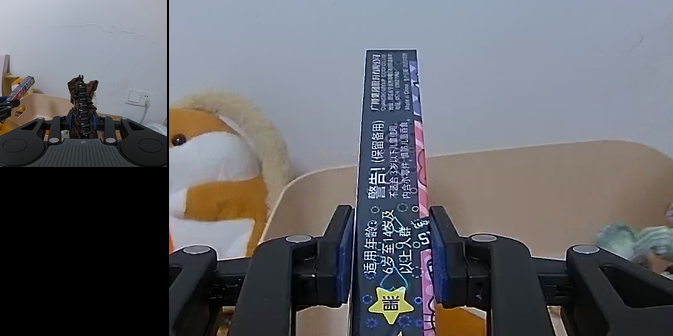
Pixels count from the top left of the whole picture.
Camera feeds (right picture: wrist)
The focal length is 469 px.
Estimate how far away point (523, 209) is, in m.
0.370
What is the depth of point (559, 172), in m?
0.364
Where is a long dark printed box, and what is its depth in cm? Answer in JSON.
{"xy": [390, 147], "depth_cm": 15.7}
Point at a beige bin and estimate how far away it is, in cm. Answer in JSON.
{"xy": [549, 172], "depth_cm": 36.3}
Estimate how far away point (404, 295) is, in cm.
10.8
